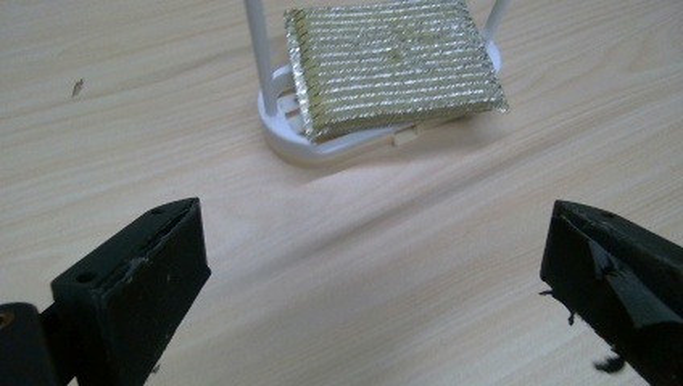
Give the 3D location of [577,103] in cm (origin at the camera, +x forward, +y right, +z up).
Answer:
(26.0, 17.9, 6.7)

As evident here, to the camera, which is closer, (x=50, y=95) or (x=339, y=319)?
(x=339, y=319)

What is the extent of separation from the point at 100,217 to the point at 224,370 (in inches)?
4.55

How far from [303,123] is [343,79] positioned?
0.117 ft

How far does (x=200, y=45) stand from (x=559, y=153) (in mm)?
275

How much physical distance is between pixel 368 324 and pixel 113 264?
145 millimetres

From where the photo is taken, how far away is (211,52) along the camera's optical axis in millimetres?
266

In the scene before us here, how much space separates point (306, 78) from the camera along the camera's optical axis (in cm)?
20.8

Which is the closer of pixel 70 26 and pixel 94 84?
pixel 94 84

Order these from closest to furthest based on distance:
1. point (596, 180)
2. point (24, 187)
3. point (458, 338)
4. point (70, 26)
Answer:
point (458, 338)
point (24, 187)
point (596, 180)
point (70, 26)

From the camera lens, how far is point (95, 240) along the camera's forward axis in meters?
0.197

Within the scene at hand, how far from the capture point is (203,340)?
0.176 metres

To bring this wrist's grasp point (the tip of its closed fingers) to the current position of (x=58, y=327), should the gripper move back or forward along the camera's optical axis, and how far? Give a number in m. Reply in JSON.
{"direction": "back", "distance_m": 0.055}

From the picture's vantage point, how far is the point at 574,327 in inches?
7.39

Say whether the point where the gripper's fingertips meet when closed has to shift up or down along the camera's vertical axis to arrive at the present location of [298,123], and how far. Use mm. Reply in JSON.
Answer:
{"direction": "up", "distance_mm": 48}

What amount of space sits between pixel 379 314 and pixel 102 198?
0.177m

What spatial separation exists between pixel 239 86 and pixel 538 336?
24.6 centimetres

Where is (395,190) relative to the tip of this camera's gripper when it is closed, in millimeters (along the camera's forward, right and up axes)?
(107, 24, 8)

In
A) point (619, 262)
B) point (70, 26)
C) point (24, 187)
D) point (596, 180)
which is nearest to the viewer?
point (619, 262)

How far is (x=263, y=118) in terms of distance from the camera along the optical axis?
0.666 ft

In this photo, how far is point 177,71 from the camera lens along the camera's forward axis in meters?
0.255

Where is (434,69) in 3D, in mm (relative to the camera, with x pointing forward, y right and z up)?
(216, 58, 76)

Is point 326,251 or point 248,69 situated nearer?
point 326,251

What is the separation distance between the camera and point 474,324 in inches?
7.33

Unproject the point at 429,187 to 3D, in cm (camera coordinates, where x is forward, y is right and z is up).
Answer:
(22.2, 5.7, 0.3)

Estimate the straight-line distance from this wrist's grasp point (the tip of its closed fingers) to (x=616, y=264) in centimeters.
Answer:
6.3

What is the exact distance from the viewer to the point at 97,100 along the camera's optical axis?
24.1 centimetres
